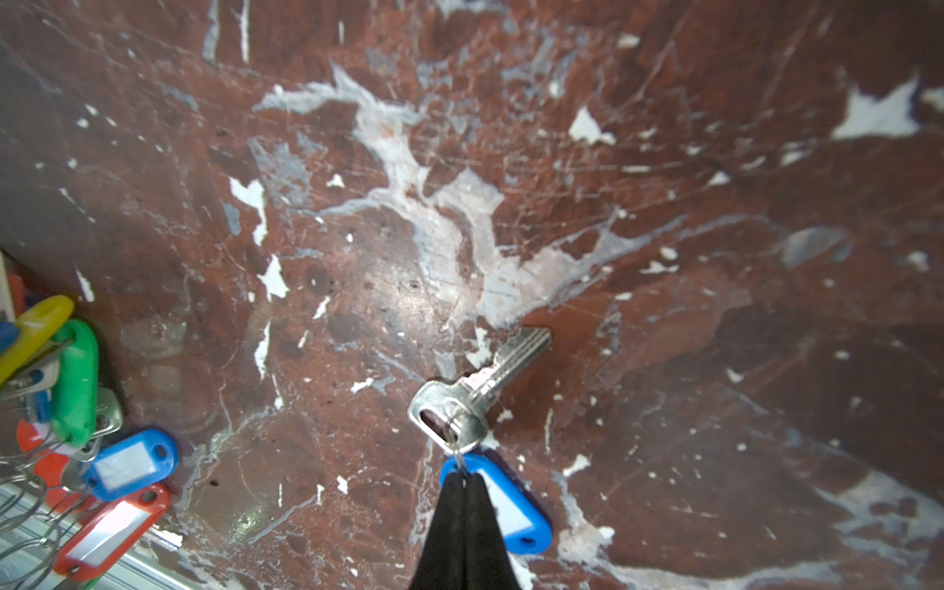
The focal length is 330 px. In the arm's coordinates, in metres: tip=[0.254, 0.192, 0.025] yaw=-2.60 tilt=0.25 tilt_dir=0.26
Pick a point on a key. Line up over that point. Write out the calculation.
Key: at (481, 395)
Spot straight below the gripper: (467, 445)
Error right in the picture ≈ 0.004 m
Error up in the picture ≈ 0.019 m
Picture right, in the arm's axes = (cos(yaw), sin(yaw)) = (cos(-2.60), sin(-2.60)) = (-0.857, -0.516)
Picture up, in the arm's axes = (-sin(yaw), cos(yaw)) = (0.516, -0.857)
Move = error right × picture right + error up × picture up = 0.004 × (-0.857, -0.516) + 0.019 × (0.516, -0.857) = (0.006, -0.018) m
Goal = tip + move = (0.254, 0.192) + (0.006, -0.018) = (0.260, 0.174) m
Distance to move = √(0.006² + (-0.018)²) = 0.019 m
Lined up to begin with (within 0.02 m)? 0.019 < 0.02, so yes
